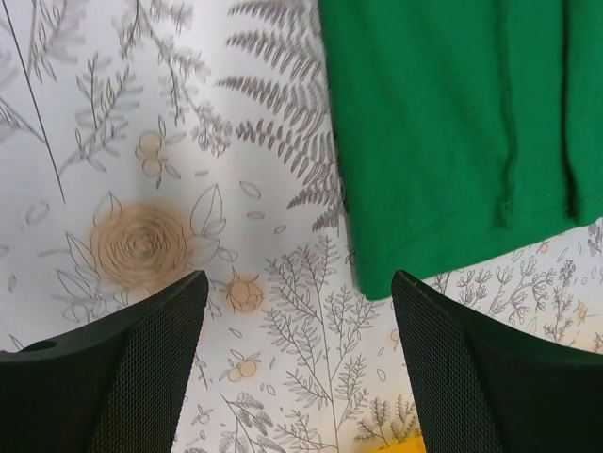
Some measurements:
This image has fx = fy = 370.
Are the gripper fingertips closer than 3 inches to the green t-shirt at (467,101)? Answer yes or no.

no

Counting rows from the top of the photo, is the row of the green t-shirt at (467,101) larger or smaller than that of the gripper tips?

smaller

